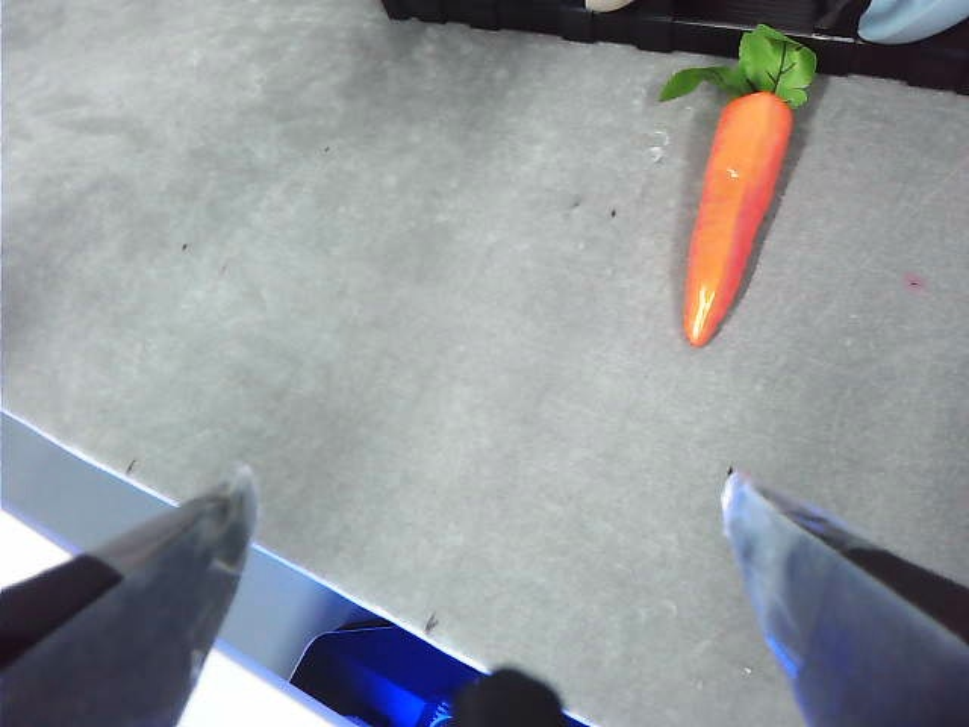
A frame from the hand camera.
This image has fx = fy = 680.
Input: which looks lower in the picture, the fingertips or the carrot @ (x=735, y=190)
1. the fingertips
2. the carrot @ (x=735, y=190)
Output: 1. the fingertips
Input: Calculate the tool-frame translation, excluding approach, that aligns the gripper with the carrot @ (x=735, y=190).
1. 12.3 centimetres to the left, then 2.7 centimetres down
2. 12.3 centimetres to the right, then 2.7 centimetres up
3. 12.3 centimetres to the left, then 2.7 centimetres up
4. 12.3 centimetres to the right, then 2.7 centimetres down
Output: 2. 12.3 centimetres to the right, then 2.7 centimetres up
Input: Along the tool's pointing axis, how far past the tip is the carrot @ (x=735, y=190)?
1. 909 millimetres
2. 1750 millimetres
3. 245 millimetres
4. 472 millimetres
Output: 3. 245 millimetres
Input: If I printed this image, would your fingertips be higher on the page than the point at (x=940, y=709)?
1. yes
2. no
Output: 1. yes
